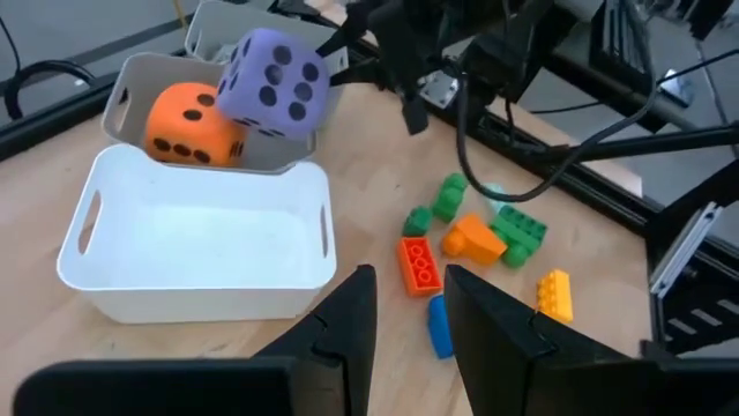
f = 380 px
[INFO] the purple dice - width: 3.6 inches
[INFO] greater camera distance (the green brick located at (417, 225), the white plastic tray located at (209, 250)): The green brick
